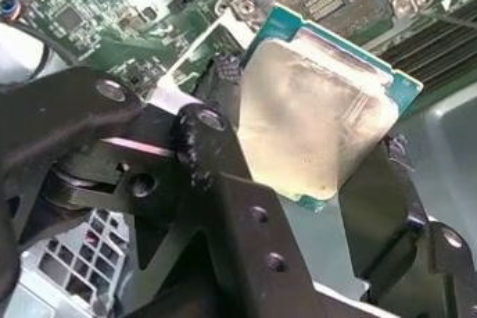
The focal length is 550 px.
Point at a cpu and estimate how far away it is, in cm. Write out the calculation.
Location: (316, 114)
Edges: (240, 75), (370, 149)
Size in pixels = sqrt((370 - 240)^2 + (149 - 75)^2) = 150 px
Real size ≈ 4.1 cm
Depth = focal length * real size / size in pixels = 550 * 4.1 / 150 = 15.0 cm
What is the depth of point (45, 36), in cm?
30.4
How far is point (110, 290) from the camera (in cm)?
35.6
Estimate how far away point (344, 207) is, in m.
0.153
